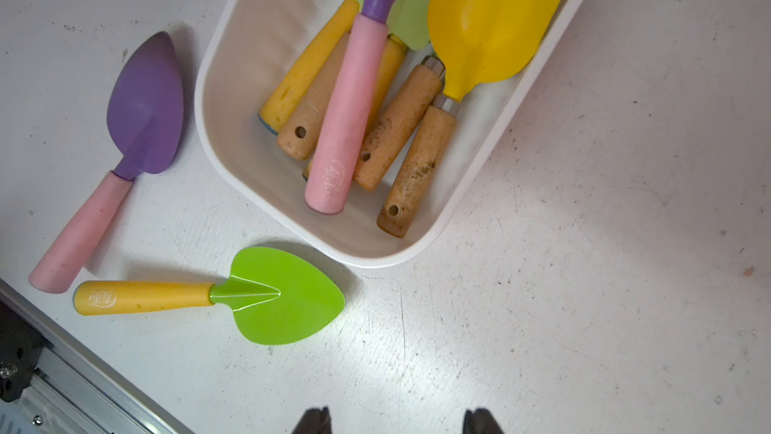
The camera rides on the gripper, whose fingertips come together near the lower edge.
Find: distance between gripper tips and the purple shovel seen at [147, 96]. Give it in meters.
0.306 m.
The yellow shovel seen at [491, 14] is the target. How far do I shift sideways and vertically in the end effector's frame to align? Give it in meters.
0.050 m to the right, 0.104 m up.
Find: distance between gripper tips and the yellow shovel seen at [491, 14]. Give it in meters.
0.210 m.
